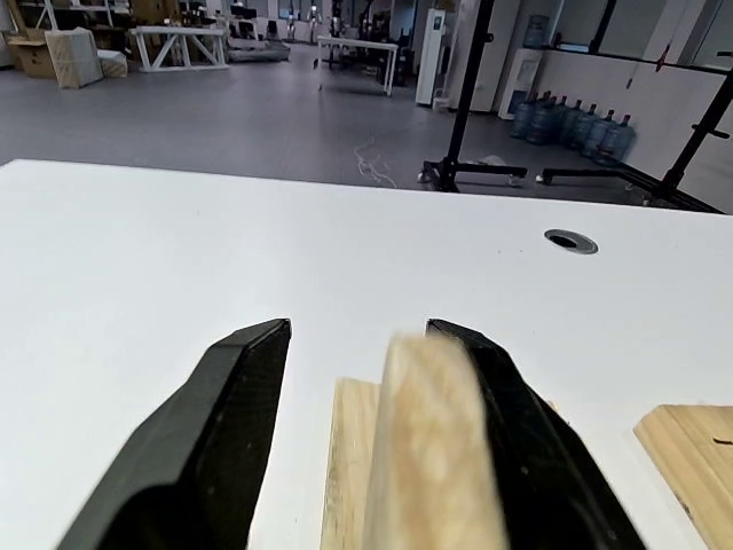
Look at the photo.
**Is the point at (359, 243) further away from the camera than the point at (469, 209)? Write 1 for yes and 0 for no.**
0

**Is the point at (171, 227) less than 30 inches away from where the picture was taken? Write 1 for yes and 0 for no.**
1

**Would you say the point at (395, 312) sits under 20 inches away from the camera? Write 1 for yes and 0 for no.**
1

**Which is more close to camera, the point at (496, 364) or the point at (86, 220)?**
the point at (496, 364)

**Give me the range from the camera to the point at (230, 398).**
2.5 inches

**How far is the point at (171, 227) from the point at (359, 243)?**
7.4 inches

